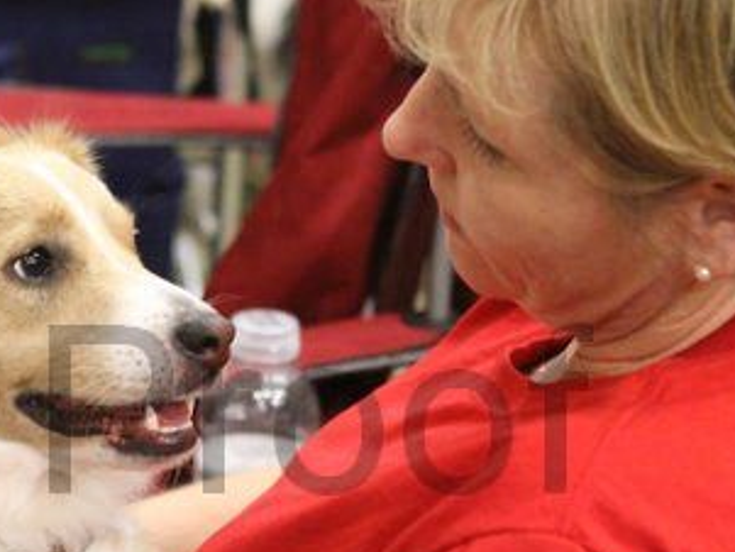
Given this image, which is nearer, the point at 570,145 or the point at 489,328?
the point at 570,145

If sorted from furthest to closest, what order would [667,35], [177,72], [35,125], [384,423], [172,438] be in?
[177,72] > [35,125] > [172,438] > [384,423] > [667,35]

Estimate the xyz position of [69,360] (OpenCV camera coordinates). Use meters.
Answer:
(-0.23, 0.06, 1.29)

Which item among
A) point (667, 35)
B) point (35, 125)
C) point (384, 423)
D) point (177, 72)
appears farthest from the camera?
point (177, 72)

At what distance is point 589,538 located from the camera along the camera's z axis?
33.9 inches

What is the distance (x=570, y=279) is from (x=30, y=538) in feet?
1.79

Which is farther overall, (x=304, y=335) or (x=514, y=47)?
(x=304, y=335)

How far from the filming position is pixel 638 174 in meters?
0.88

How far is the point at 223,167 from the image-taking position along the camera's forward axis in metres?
2.31

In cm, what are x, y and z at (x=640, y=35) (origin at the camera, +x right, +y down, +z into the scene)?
(13, -12, 84)

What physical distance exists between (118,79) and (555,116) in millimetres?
1553

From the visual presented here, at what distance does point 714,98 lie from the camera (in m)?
0.84

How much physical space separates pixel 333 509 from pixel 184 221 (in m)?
1.61

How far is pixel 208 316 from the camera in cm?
130

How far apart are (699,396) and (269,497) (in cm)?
31

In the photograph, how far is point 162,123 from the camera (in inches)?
78.3

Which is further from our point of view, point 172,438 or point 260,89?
point 260,89

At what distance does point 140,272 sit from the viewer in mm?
1356

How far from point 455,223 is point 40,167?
50 centimetres

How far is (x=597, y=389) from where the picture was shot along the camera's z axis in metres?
0.95

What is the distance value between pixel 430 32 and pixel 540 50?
7cm

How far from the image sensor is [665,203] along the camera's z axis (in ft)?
2.97

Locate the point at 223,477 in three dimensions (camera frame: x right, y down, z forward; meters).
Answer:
(-0.13, 0.18, 1.48)
